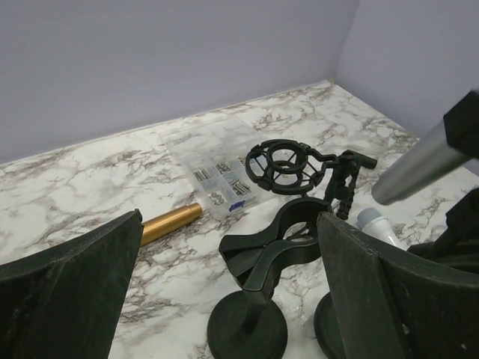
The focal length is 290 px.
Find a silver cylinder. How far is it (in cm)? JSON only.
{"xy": [429, 160], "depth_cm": 21.9}
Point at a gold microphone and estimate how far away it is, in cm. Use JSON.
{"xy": [165, 224], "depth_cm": 47.8}
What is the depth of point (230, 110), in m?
0.781
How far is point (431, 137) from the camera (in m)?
0.218
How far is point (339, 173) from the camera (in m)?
0.387
